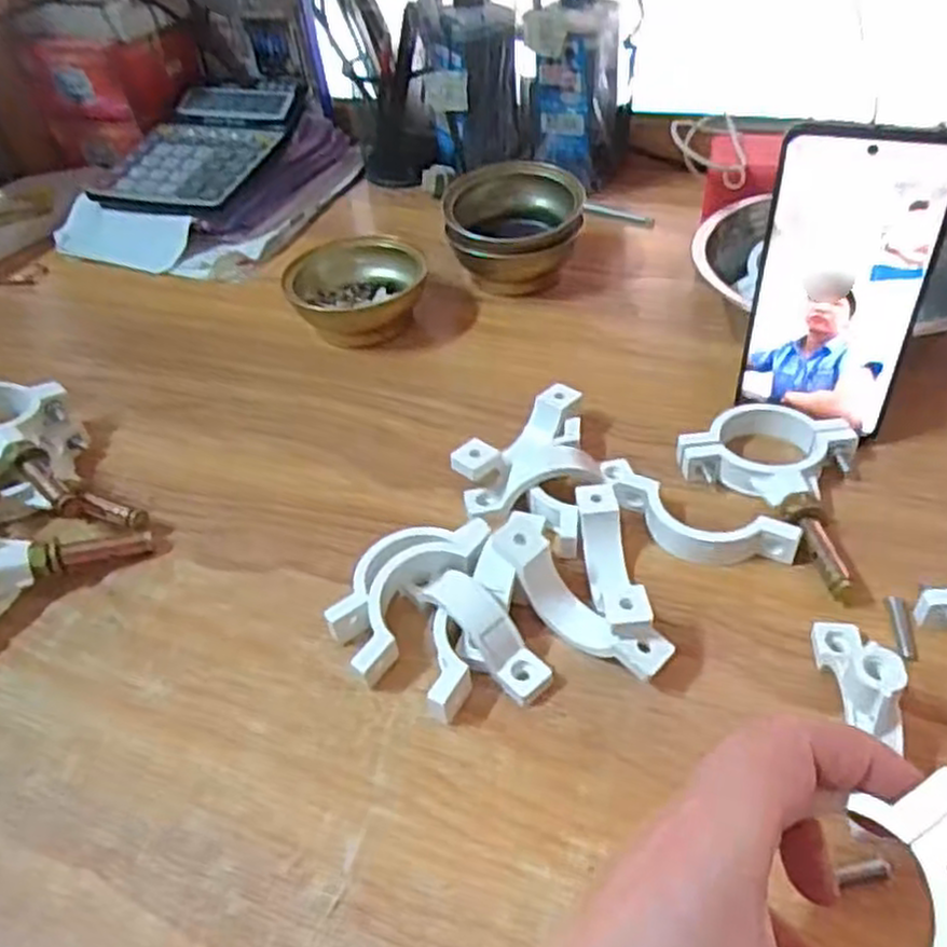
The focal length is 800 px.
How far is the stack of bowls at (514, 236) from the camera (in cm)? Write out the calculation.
Opposite edges: (442, 214), (584, 214)
True span ≈ 10.3 cm
Span in pixels = 584 − 442 = 142 px
Depth = focal length × true span / span in pixels = 800 × 10.3 / 142 = 58.0 cm
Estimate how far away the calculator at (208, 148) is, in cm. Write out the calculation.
Opposite edges: (87, 194), (304, 89)
True span ≈ 21.2 cm
Span in pixels = √((304 − 87)² + (194 − 89)²) = 241 px
Depth = focal length × true span / span in pixels = 800 × 21.2 / 241 = 70.4 cm
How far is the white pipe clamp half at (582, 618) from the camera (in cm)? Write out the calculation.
Opposite edges: (493, 533), (653, 676)
True span ≈ 9.4 cm
Span in pixels = √((653 − 493)² + (676 − 533)²) = 215 px
Depth = focal length × true span / span in pixels = 800 × 9.4 / 215 = 35.0 cm
